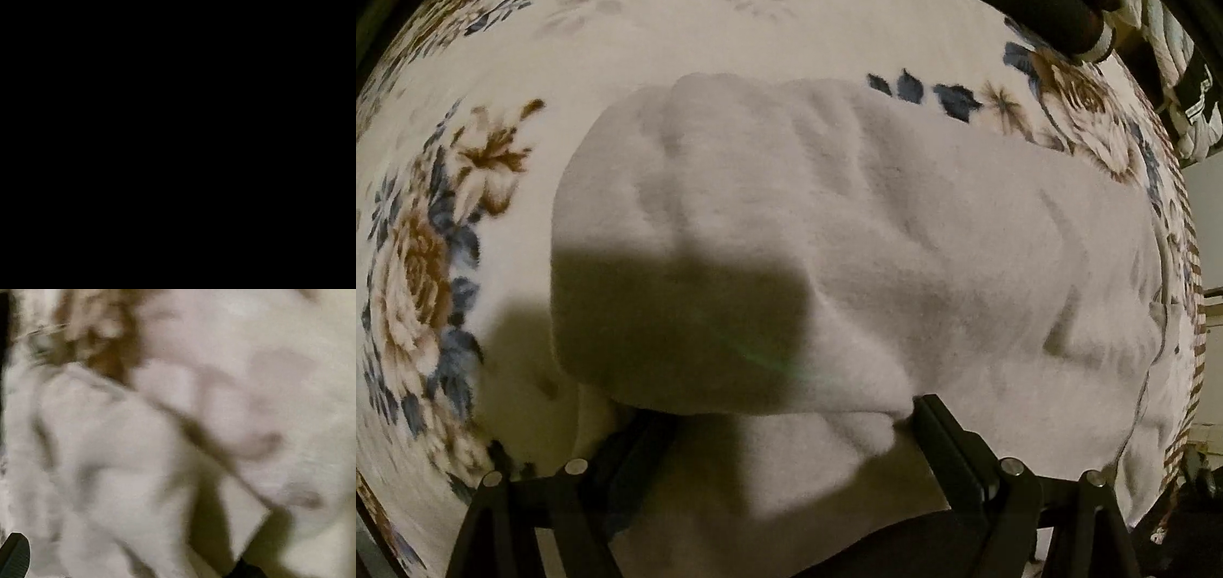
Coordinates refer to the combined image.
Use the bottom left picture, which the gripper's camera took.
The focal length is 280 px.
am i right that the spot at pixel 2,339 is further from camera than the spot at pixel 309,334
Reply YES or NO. YES.
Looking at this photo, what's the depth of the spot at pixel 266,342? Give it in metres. Looking through the camera, the spot at pixel 266,342 is about 0.095 m away.
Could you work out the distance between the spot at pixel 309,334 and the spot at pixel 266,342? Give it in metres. The real-world distance between the spot at pixel 309,334 and the spot at pixel 266,342 is approximately 0.017 m.
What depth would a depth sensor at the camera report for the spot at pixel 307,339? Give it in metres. Relative to the camera, the spot at pixel 307,339 sits at a depth of 0.083 m.
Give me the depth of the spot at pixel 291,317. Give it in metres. The camera sees the spot at pixel 291,317 at a depth of 0.086 m.
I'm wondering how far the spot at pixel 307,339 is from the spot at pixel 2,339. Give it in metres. The spot at pixel 307,339 lies at a distance from the spot at pixel 2,339 of about 0.391 m.
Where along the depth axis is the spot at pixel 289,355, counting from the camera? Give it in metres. From where the picture was taken, the spot at pixel 289,355 is about 0.089 m away.
